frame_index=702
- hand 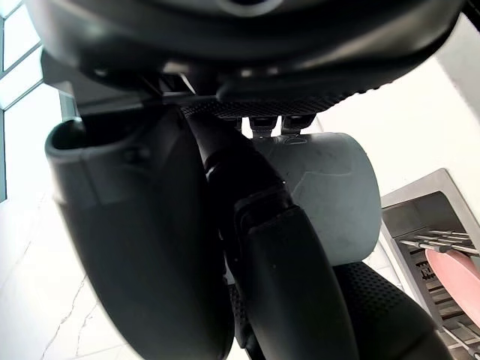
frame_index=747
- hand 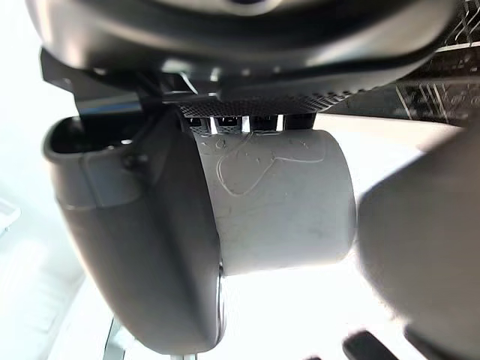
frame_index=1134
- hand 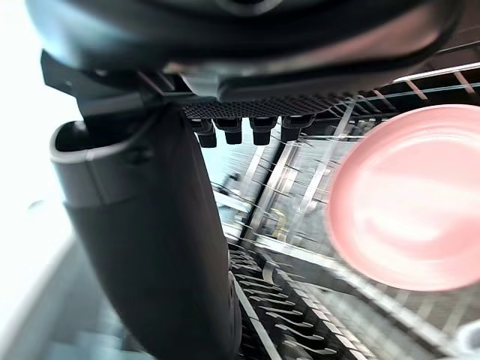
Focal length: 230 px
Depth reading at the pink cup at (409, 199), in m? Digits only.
0.266
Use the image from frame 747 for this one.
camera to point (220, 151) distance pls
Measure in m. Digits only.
0.090
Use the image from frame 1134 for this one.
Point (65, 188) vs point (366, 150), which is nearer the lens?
point (65, 188)
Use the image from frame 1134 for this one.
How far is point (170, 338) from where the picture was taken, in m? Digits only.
0.067
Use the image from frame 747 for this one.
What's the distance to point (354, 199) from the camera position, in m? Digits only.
0.089
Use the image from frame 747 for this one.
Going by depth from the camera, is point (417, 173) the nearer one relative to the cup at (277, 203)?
no
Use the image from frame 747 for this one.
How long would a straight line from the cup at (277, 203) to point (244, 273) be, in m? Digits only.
0.030
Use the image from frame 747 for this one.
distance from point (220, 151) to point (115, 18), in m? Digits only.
0.055
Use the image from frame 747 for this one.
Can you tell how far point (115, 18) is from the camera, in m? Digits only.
0.039
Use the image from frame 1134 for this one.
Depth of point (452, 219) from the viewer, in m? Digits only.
0.232
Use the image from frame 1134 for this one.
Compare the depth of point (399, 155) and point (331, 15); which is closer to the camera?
point (331, 15)
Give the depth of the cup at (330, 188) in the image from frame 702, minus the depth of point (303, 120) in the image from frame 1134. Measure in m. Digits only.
-0.021
